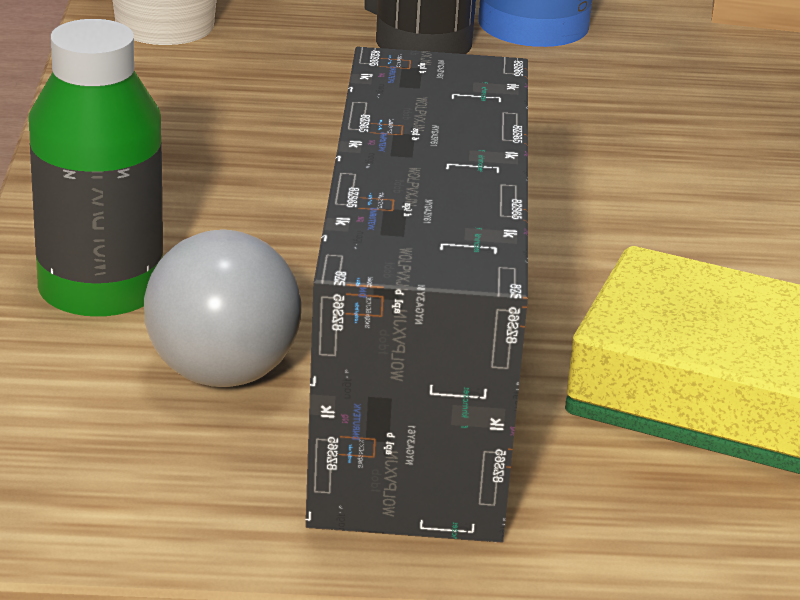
What's nearer the camera in this picture, the bottle near x=95, y=173 or the box near x=421, y=298?
The box
What is the Euclidean distance between the bottle near x=95, y=173 and the box near x=421, y=298?
175 mm
whether the spot at x=462, y=40 is farther from the viewer than the ball near x=222, y=308
True or false?
True
The spot at x=315, y=208 vs the spot at x=442, y=537, which is nearer the lens?
The spot at x=442, y=537
Is the spot at x=354, y=157 more remote from the camera than the spot at x=266, y=195? True or false?
False
What's the distance between the ball near x=222, y=308 and the spot at x=530, y=408?
120 mm
How far is the spot at x=573, y=518 from me, looking through this camera?
667 mm
Is the spot at x=530, y=408 nearer than 1000 mm to the camera or not? True or false?
True
